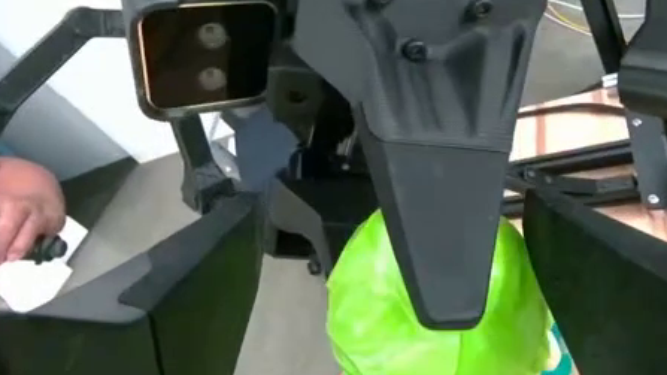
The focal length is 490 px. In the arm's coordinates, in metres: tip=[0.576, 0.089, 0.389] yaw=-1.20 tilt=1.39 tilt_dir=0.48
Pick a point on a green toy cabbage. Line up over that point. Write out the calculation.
Green toy cabbage: pixel (399, 357)
Spot straight below the gripper: (399, 208)
Gap right in the image ≈ -0.008 m
Gap up in the image ≈ -0.027 m
Image right, in the arm's axes = (cos(yaw), sin(yaw)) = (cos(-1.20), sin(-1.20)) = (0.362, -0.932)
Image up, in the arm's axes = (-sin(yaw), cos(yaw)) = (0.932, 0.362)
Move = gap right × image right + gap up × image up = -0.008 × (0.362, -0.932) + (-0.027) × (0.932, 0.362) = (-0.028, -0.002) m
Goal = tip + move = (0.576, 0.089) + (-0.028, -0.002) = (0.548, 0.087) m
Length of the move = √((-0.028)² + (-0.002)²) = 0.028 m
Lined up before moving (within 0.02 m)? 0.028 ≥ 0.02, so no
